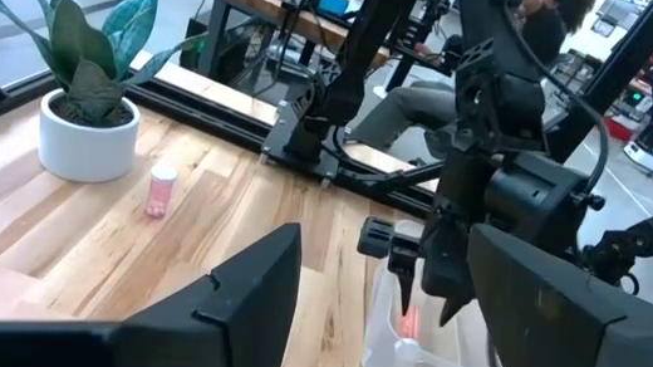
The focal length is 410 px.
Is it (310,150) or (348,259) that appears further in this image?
(310,150)

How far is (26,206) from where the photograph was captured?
0.443 m

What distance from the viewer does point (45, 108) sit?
1.518 feet

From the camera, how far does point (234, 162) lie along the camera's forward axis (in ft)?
2.089

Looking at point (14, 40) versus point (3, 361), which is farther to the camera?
point (14, 40)

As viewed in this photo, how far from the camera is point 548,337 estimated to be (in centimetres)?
7.1

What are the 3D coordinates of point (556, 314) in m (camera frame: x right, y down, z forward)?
(0.040, 0.023, 0.068)

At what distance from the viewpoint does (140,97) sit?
664 millimetres

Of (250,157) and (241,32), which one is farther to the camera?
(241,32)

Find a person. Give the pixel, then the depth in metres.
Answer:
(541, 6), 0.389 metres

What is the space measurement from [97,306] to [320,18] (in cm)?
147.9

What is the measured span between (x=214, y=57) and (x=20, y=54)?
118.6cm

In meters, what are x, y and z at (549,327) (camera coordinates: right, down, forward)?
(0.040, 0.026, 0.071)

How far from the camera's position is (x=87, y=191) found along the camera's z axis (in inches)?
19.25

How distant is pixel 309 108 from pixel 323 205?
6.04 inches

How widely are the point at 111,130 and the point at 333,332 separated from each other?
0.338 m

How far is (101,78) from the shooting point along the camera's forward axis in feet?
1.350

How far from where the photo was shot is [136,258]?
44.2cm
